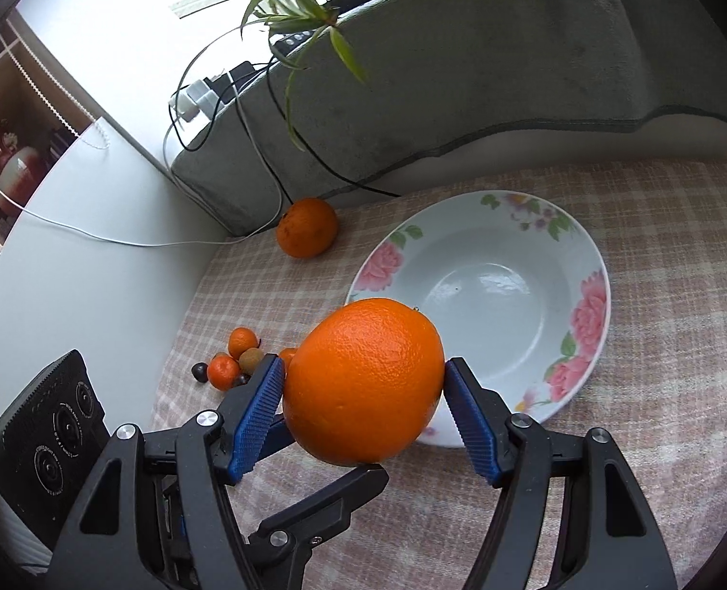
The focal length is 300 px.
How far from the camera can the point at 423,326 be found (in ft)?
0.365

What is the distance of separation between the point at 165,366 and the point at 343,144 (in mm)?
471

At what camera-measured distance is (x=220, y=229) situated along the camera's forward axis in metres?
0.550

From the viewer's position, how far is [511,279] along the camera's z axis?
18.6 cm

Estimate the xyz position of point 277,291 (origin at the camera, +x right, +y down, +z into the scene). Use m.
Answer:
(-0.104, -0.004, 0.350)

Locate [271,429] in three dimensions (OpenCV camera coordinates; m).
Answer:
(-0.047, 0.069, 0.136)

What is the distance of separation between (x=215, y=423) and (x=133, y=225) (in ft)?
1.704

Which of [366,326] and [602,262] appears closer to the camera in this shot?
[366,326]

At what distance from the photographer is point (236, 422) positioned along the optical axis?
2.93 inches

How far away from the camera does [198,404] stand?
322 millimetres

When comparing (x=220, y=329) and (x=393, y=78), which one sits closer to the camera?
(x=393, y=78)

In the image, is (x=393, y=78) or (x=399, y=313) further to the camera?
(x=393, y=78)

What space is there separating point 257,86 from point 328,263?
0.723 ft

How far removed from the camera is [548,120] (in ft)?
0.578

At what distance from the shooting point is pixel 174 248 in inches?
18.55

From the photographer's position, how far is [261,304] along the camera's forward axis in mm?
356

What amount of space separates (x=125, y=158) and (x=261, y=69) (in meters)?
0.336

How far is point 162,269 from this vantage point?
0.453 meters

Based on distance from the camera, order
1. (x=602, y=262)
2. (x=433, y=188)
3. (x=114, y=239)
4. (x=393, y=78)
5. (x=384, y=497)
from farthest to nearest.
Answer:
(x=114, y=239), (x=433, y=188), (x=393, y=78), (x=384, y=497), (x=602, y=262)

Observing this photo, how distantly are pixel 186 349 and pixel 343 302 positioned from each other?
1.062 ft

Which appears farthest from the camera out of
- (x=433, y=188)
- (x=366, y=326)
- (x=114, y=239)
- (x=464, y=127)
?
(x=114, y=239)

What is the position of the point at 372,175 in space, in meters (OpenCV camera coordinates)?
(0.010, -0.139, 0.324)

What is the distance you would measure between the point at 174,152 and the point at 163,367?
1.324 ft
